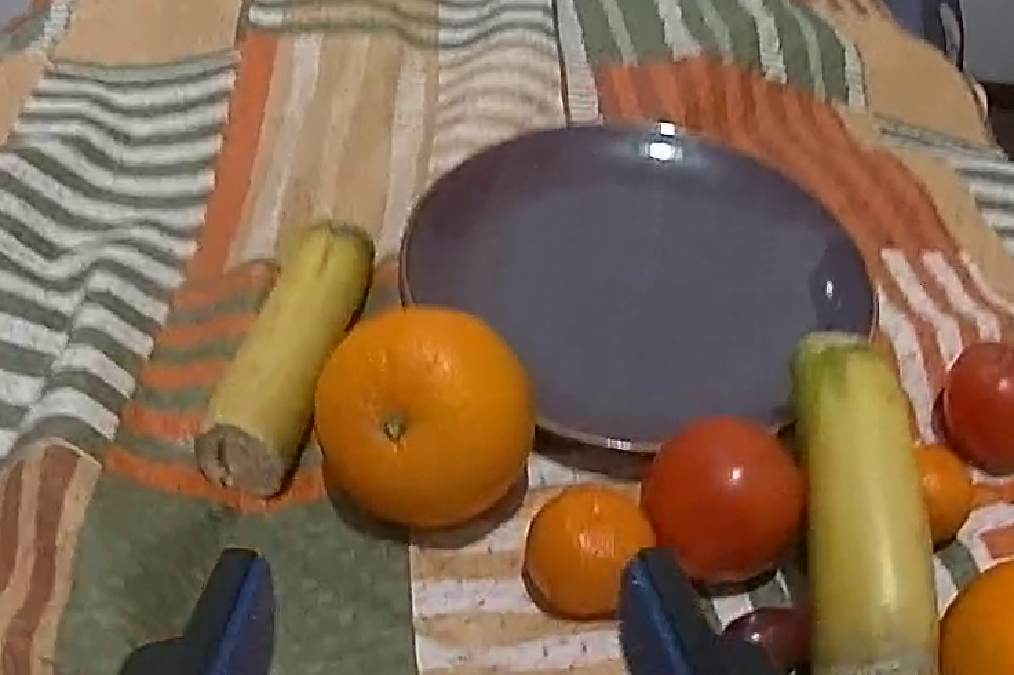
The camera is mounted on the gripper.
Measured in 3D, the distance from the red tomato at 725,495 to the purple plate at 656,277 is 0.135 meters.
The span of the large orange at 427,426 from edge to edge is 0.064 meters.
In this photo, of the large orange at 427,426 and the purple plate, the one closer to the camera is the large orange.
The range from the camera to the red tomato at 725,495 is 0.227 meters.
